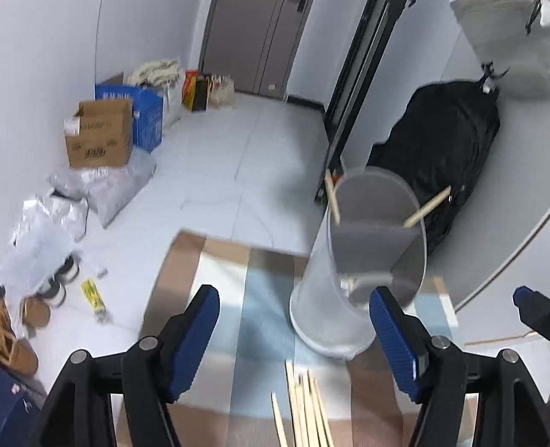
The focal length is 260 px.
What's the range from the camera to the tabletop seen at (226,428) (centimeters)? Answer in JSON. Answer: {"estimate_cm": 18.9}
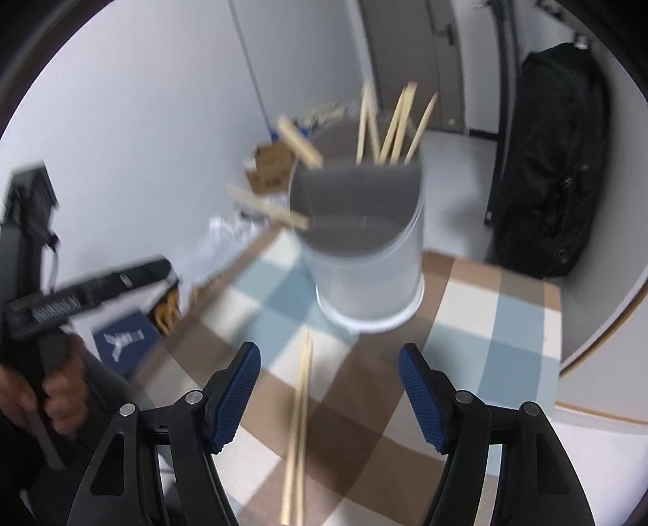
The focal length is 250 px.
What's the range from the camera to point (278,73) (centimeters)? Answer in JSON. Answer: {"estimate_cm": 103.7}
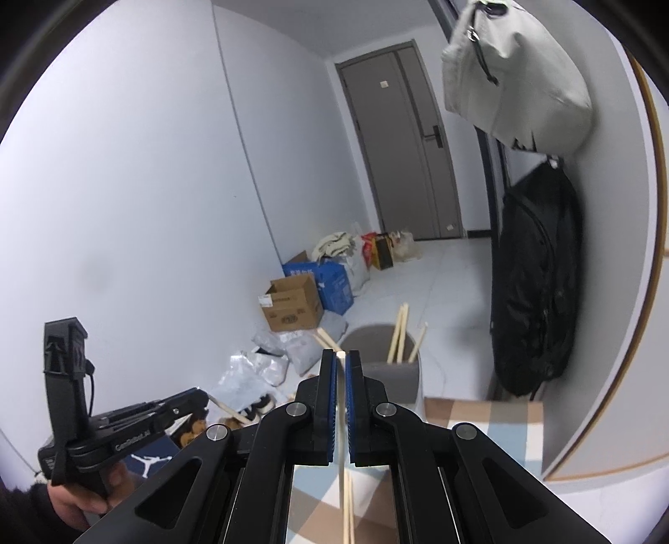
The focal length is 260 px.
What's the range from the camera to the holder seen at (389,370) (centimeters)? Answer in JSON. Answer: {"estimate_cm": 29.0}
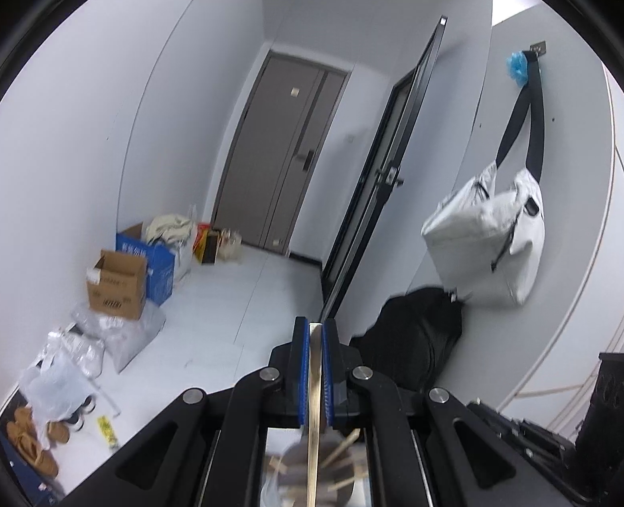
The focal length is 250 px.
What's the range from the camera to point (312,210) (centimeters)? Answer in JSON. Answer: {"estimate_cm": 241.6}
